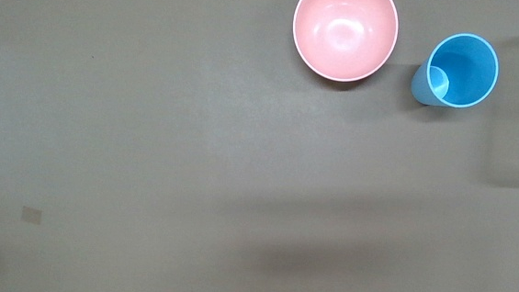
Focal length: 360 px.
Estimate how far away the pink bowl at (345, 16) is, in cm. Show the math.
True size: about 13.4 cm
Edges: (293, 26), (397, 26)
Apparent size = 397 - 293 = 104 px
Distance from the camera = focal length * true size / apparent size = 360 * 13.4 / 104 = 46.4 cm
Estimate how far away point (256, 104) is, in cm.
51.9
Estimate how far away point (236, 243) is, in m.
0.548
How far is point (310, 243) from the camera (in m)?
0.547
